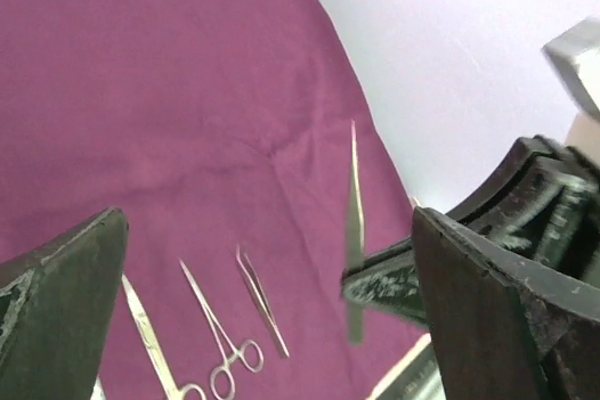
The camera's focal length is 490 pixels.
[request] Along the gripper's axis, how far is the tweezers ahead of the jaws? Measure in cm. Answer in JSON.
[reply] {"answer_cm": 12.9}
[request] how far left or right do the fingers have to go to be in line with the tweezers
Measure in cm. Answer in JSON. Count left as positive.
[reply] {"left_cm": 1.0}
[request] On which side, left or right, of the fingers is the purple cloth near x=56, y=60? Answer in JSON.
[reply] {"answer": "left"}
